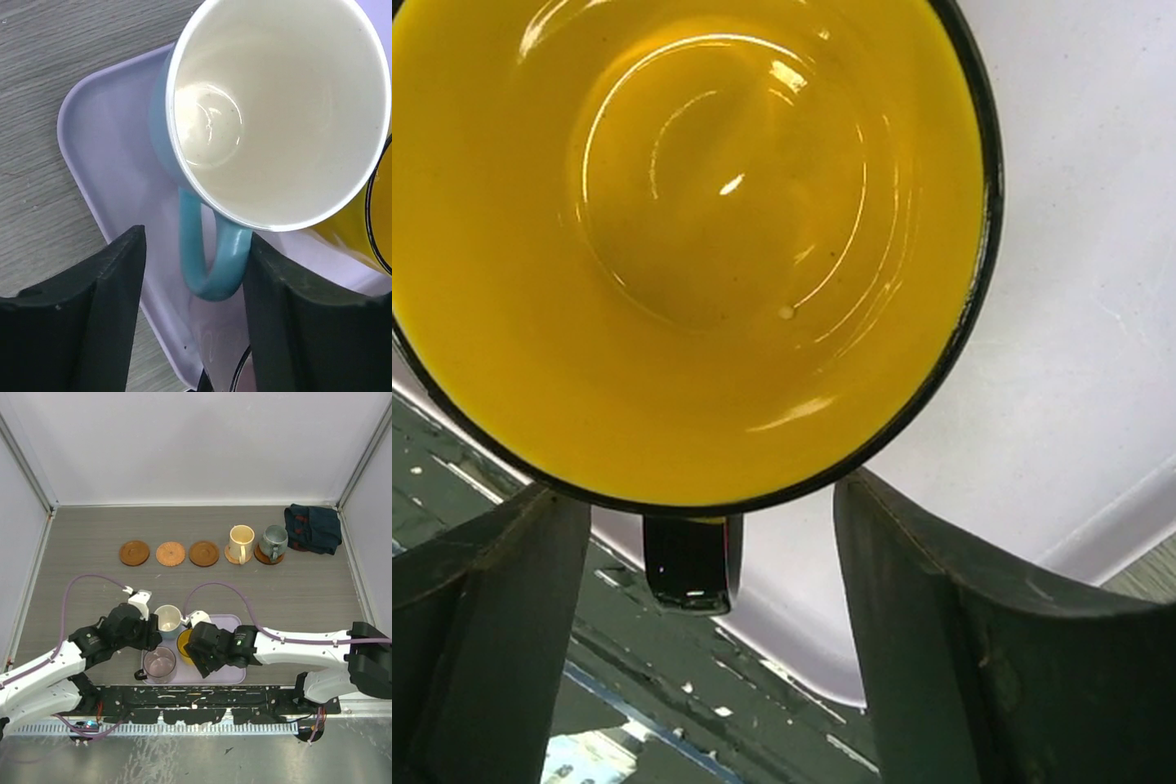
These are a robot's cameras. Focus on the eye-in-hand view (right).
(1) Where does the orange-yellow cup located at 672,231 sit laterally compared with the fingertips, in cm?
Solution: 0.9 cm to the left
